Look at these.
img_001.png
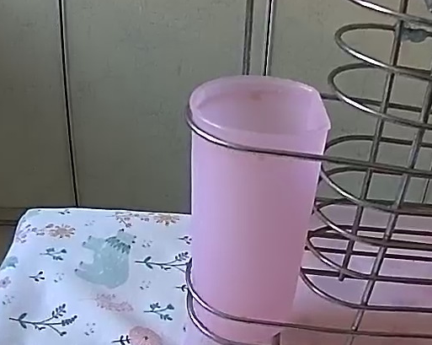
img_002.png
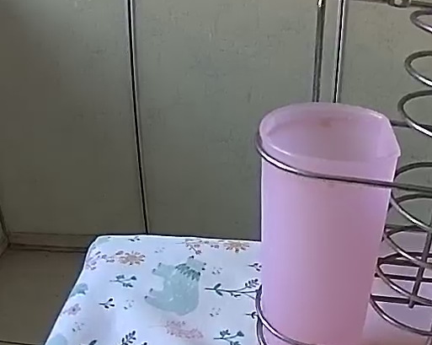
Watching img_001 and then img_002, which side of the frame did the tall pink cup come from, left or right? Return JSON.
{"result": "left"}
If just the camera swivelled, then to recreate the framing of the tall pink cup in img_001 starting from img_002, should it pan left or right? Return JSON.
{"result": "right"}
